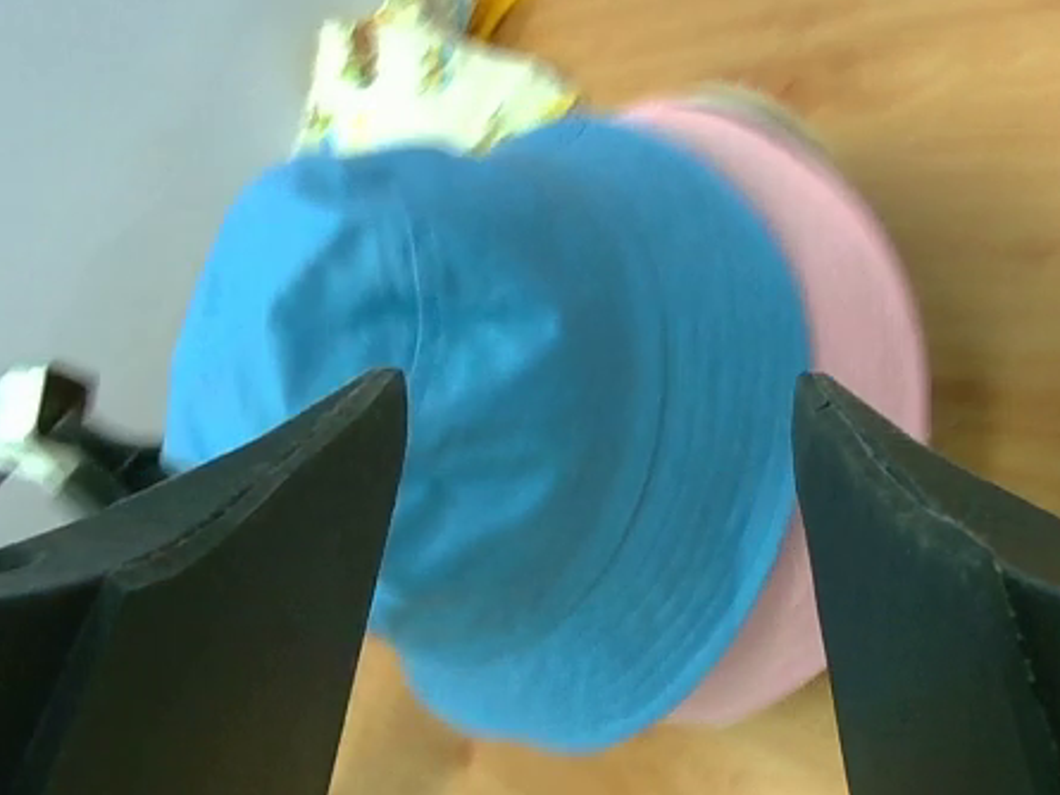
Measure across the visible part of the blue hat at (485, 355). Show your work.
Real size ≈ 20.1 cm
Edge pixels: (285, 164), (748, 606)
Apparent size = √((748 − 285)² + (606 − 164)²) = 640 px
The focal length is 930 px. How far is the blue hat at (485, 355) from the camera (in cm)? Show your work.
Distance = focal length × real size ÷ apparent size = 930 × 20.1 ÷ 640 = 29.2 cm
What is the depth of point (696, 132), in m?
0.372
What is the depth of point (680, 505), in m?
0.280
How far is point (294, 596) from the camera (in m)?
0.101
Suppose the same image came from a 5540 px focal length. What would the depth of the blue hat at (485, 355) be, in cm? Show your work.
Distance = focal length × real size ÷ apparent size = 5540 × 20.1 ÷ 640 = 174.0 cm
